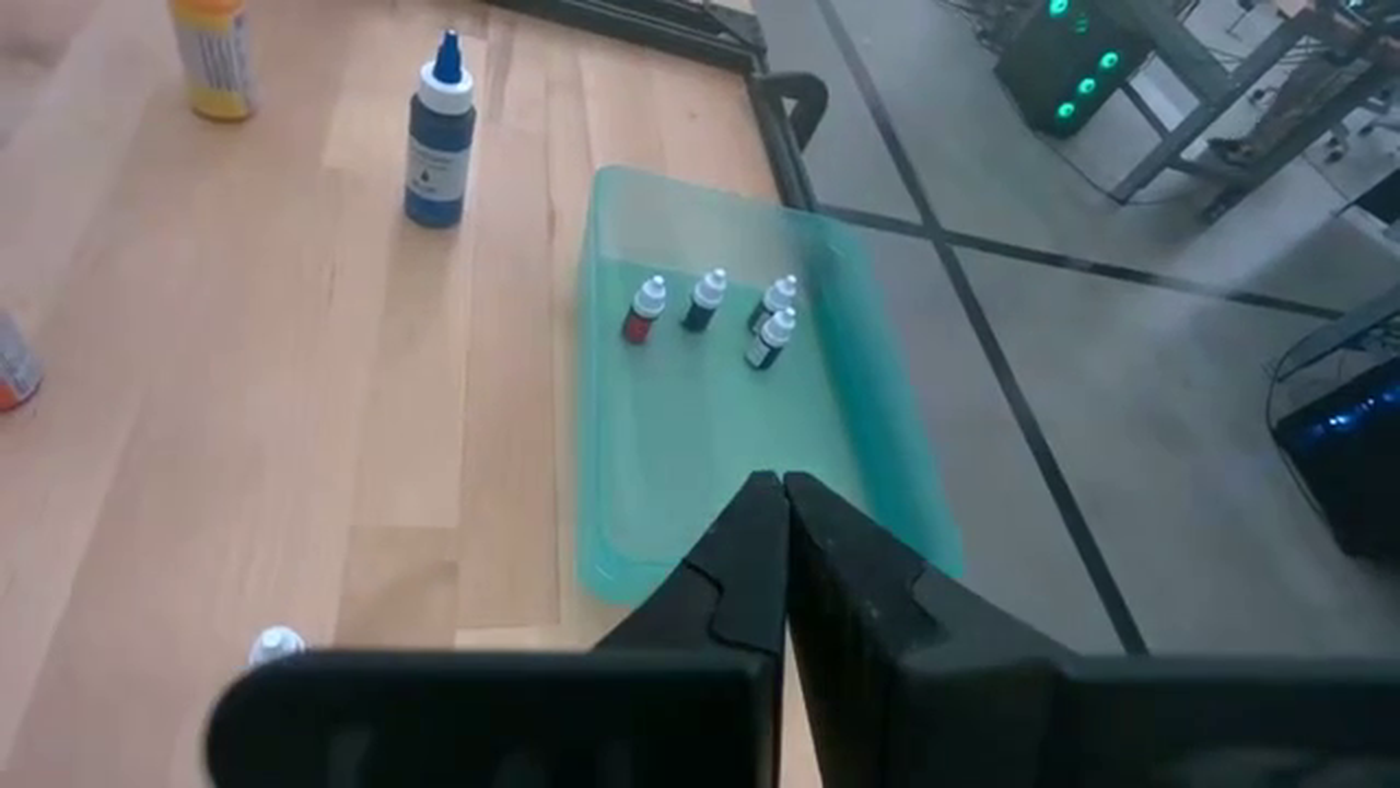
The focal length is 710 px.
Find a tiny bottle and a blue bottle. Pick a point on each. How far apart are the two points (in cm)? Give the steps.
Tiny bottle: pixel (707, 294), depth ~ 44.3 cm
Blue bottle: pixel (440, 108), depth ~ 37.9 cm
Difference across the image ~ 17.1 cm
Depth difference = 44.3 - 37.9 = 6.4 cm
Distance = sqrt(difference across the image**2 + depth difference**2) = sqrt(17.1**2 + 6.4**2) = 18.3 cm
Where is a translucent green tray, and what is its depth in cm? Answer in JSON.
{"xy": [692, 419], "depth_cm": 42.4}
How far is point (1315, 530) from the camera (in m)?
2.169
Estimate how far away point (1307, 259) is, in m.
3.508
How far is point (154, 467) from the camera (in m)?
0.303
